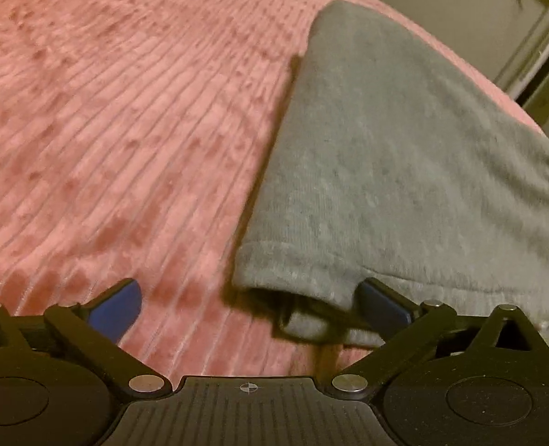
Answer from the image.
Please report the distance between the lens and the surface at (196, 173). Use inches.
7 in

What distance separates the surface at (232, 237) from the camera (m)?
0.17 m

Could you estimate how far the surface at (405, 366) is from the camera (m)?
0.07 m

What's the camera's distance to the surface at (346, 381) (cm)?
6 cm

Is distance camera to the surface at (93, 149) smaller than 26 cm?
yes

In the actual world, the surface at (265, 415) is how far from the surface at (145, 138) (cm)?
18 cm

